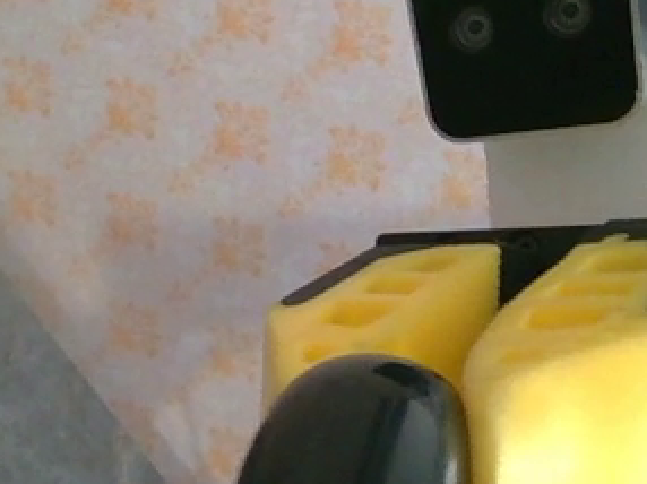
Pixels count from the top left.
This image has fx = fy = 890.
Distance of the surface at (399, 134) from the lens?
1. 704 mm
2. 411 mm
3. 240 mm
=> 1.
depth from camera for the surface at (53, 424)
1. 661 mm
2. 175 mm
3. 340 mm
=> 1.
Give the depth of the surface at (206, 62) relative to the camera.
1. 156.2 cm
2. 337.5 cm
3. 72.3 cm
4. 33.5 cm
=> 3.
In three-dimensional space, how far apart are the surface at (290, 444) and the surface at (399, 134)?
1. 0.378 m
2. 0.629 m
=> 2.
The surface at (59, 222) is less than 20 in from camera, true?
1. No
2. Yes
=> 1.
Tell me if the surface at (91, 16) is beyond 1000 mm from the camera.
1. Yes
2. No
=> 2.
